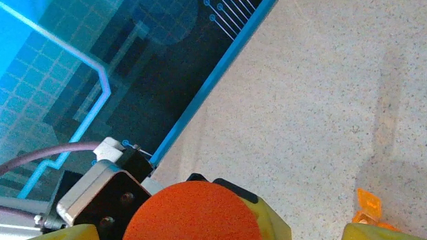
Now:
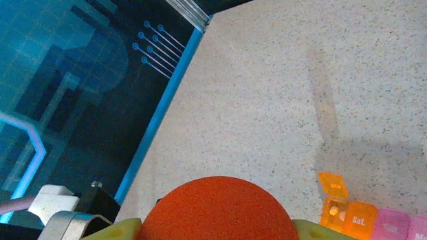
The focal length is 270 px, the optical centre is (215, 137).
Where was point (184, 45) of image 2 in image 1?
[255, 7]
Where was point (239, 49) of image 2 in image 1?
[312, 28]
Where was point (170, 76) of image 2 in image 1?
[234, 38]
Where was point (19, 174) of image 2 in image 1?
[87, 108]
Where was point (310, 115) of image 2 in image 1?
[367, 124]
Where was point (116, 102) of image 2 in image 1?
[178, 56]
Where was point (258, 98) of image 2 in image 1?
[319, 89]
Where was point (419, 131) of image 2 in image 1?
out of view
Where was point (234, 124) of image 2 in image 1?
[288, 108]
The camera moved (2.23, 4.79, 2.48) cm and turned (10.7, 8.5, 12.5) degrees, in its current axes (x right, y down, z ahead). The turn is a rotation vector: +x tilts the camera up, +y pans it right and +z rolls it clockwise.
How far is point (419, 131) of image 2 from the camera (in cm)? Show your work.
In image 1: out of view, so can't triangulate
Depth by eye ≈ 30.1 cm
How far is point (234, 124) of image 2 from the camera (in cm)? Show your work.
In image 1: (288, 108)
Lens distortion: small
With the camera's turn undone = (288, 108) rotated by (-10.7, -8.5, -12.5) degrees = (244, 148)
Parallax in y = 148 - 124 = 24 px
Pixels from centre = 148 - 137 = 11 px
Depth = (focal length * move down - pixels from centre * move ahead) / parallax = (270 * 4.79 - 11 * 2.48) / 24 = (1293.3 - 27.28) / 24 = 1266.02 / 24 = 52.8 cm
